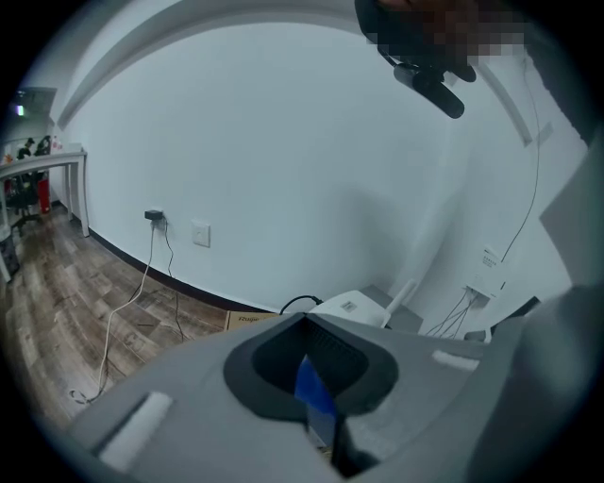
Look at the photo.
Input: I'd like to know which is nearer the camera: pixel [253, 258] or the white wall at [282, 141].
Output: the white wall at [282, 141]
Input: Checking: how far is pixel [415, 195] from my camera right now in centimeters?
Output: about 43.1 centimeters
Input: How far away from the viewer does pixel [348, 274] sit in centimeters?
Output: about 53.9 centimeters
